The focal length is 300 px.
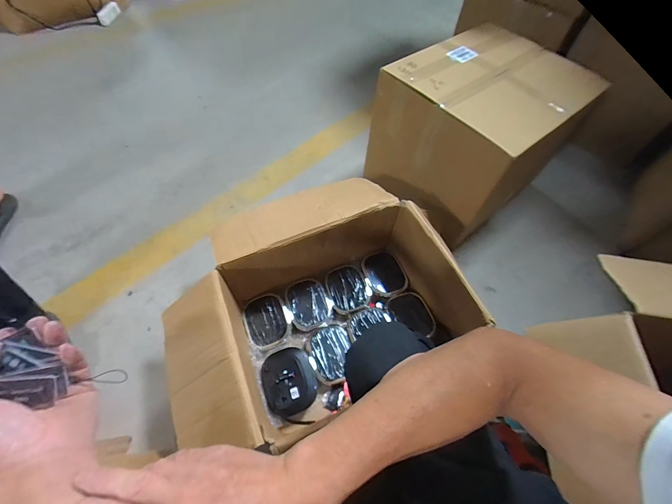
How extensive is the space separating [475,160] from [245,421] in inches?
26.32

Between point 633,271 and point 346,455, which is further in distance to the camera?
point 633,271

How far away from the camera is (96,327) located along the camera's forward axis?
0.77 m

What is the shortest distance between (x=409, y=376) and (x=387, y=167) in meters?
0.73

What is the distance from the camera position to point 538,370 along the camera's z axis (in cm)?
28.0

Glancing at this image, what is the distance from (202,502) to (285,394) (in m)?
0.44

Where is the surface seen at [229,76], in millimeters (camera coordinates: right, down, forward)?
(-489, -806, 1389)

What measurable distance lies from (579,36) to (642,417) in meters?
1.27

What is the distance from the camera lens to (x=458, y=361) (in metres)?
0.30

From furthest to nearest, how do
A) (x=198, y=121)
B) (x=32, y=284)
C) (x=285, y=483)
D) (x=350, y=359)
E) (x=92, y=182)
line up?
1. (x=198, y=121)
2. (x=92, y=182)
3. (x=32, y=284)
4. (x=350, y=359)
5. (x=285, y=483)

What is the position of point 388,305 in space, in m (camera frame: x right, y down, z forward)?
(0.138, 0.140, 0.800)

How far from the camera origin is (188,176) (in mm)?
1098

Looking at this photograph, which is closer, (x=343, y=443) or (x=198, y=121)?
(x=343, y=443)

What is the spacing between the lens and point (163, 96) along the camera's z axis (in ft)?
4.21

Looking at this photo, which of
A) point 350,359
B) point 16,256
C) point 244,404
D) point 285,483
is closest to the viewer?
point 285,483

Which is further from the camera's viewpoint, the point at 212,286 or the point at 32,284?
the point at 32,284

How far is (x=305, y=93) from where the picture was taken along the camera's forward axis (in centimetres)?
143.1

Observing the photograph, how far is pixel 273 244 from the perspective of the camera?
0.65m

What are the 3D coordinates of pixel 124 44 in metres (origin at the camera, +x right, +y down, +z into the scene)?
(-0.918, -0.903, 1.315)

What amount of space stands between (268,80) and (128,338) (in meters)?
1.24

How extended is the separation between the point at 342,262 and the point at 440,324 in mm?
295

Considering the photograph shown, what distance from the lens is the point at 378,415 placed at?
0.28 meters

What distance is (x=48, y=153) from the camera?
3.483 feet
